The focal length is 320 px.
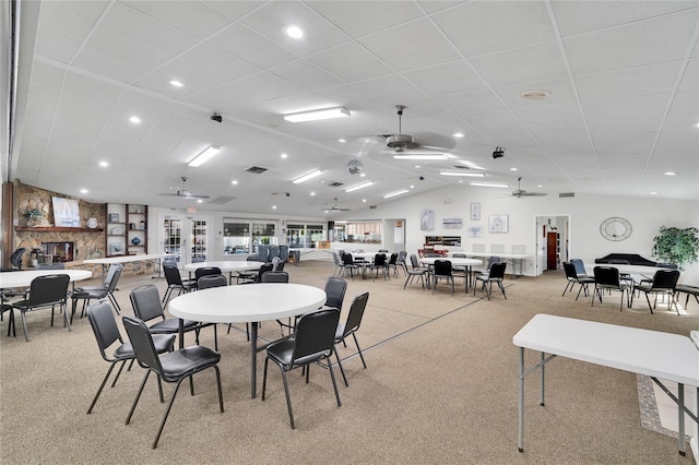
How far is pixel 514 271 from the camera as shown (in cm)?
1123

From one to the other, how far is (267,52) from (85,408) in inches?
128

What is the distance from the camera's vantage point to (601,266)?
644cm

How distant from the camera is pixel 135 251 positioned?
1080cm

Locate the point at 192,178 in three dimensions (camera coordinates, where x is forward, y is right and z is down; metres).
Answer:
(8.52, -4.17, -1.44)

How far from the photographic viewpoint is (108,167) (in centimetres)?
704

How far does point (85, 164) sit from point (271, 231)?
28.9 feet

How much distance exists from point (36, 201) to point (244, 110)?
293 inches

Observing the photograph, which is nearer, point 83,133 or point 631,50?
point 631,50

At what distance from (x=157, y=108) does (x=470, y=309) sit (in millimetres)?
6025

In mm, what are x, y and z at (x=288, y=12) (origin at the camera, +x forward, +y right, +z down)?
(2133, -403, -1464)

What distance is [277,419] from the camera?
2.41 metres

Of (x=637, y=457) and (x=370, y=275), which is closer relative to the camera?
(x=637, y=457)

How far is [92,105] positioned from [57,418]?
147 inches

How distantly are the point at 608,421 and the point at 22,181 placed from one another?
11458mm

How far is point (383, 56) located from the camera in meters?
2.61

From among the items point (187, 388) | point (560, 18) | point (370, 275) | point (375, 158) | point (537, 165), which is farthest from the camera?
point (370, 275)

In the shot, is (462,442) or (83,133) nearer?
(462,442)

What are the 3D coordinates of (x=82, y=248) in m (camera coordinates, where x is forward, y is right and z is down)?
(9.41, -7.84, 0.46)

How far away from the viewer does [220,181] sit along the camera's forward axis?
9.09 m

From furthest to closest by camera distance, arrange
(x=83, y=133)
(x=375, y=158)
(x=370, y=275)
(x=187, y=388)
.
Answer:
(x=370, y=275) > (x=375, y=158) > (x=83, y=133) > (x=187, y=388)

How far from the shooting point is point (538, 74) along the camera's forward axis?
8.71ft

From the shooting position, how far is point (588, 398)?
277 centimetres
